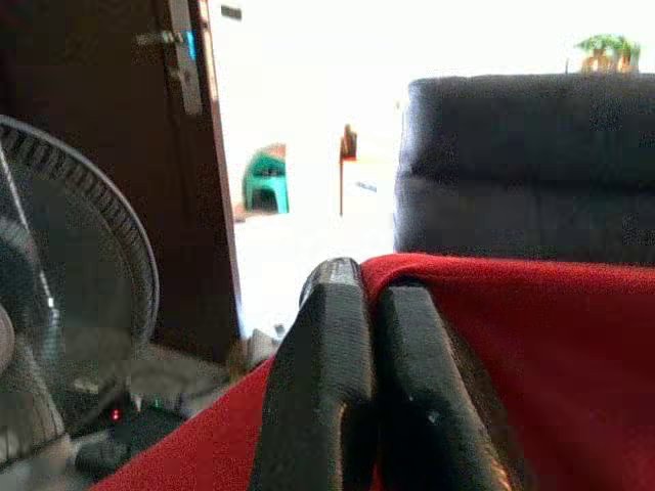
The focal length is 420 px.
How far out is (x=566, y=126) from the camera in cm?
77.1

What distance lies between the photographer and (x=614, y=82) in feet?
2.530

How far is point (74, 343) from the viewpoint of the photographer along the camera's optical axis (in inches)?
16.33

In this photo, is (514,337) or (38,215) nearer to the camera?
(514,337)

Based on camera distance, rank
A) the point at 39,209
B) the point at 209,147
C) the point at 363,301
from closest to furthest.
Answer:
the point at 363,301 → the point at 39,209 → the point at 209,147

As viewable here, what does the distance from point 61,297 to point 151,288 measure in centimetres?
8.2

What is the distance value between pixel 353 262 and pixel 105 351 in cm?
42.5

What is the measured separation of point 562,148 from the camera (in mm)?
776

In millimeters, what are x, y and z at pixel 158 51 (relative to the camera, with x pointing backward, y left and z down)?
(-992, 419, -467)

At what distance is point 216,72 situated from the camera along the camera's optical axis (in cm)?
99.7

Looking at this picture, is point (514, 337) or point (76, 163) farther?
point (76, 163)

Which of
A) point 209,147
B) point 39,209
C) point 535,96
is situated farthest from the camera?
point 209,147

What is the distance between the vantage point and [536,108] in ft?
2.533

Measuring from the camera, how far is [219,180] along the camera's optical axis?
106.1 centimetres

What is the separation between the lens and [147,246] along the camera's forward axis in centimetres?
43.1

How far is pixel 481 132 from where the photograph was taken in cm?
79.0

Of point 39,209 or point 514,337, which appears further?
point 39,209

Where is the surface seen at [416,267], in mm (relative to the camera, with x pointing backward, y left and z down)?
(-84, -17, 4)

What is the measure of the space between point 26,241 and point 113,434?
387mm

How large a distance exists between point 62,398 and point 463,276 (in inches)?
18.23

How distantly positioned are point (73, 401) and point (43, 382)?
0.035 m

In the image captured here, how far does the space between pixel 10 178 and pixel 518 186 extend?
0.781 metres

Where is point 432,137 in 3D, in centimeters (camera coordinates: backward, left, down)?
(-81.2, -19.5, -21.1)
